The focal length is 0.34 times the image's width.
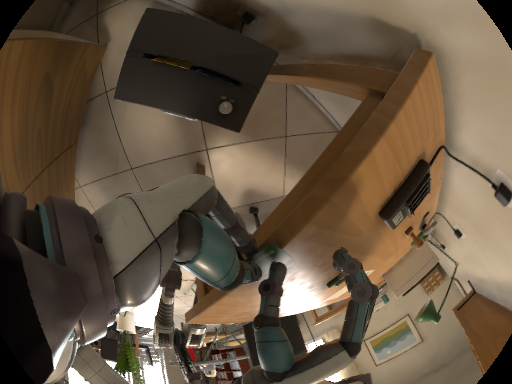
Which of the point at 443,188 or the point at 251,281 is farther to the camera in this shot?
the point at 443,188

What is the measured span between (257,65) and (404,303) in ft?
9.77

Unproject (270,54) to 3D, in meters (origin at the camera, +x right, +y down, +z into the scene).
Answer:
(0.032, -0.303, 0.306)

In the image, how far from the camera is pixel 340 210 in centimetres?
18.6

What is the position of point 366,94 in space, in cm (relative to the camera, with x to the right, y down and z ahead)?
(17.9, -15.8, 21.5)

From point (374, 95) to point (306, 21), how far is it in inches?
9.16

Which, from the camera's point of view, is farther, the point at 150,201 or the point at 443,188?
the point at 443,188

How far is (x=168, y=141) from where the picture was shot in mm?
764

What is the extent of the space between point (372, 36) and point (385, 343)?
3.17 m

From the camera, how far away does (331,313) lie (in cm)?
183.6

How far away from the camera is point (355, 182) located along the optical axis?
0.540 feet

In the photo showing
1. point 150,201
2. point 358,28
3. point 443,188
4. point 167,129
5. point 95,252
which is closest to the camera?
point 95,252

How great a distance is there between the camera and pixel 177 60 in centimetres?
26.8

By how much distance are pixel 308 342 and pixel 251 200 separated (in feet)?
10.65

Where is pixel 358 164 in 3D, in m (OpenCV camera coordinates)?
(0.102, -0.027, 0.153)

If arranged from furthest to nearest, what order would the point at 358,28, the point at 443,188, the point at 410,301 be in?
the point at 410,301 > the point at 443,188 > the point at 358,28

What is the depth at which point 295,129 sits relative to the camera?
3.009 feet

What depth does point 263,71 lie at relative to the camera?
1.076 feet

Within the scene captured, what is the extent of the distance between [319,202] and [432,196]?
47.3 cm

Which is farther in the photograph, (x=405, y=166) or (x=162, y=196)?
(x=405, y=166)

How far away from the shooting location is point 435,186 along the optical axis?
295 millimetres

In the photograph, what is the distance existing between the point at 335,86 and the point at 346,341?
1.279 feet

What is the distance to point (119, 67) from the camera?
46.8cm
